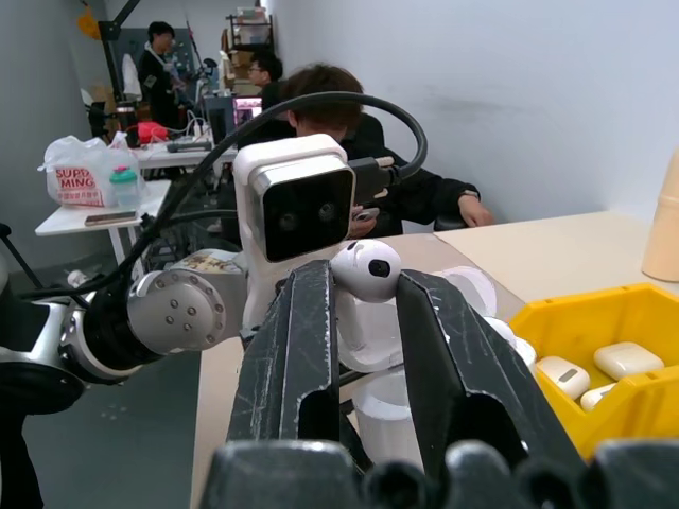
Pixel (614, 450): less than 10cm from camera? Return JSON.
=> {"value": true}
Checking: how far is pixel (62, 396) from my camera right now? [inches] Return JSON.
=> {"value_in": 11}
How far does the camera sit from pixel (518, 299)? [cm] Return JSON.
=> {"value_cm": 53}
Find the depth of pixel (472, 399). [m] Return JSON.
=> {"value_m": 0.06}
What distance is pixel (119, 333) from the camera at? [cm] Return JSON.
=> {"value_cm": 27}
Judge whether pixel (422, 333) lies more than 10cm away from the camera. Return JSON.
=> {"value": false}
